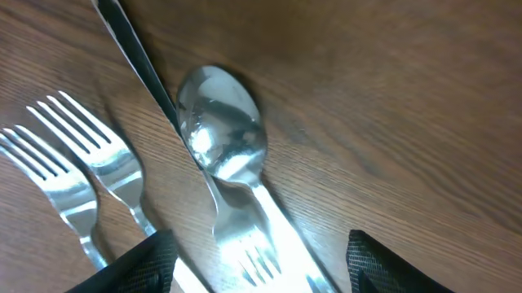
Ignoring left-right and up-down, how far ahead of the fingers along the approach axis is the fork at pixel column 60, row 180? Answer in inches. Approximately 2.2 inches
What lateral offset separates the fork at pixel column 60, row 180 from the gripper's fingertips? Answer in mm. Left by 115 millimetres
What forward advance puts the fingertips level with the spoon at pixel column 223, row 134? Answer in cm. Approximately 5.4 centimetres
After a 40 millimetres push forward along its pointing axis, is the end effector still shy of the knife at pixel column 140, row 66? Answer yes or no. Yes
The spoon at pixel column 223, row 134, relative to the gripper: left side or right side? Left
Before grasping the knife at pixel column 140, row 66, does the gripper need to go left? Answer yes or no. Yes
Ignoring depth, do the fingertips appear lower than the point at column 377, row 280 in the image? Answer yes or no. No
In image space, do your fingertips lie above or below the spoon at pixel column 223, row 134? Below
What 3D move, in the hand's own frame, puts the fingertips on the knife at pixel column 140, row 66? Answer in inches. Left by 2.5 inches, up by 2.0 inches, forward by 3.0 inches
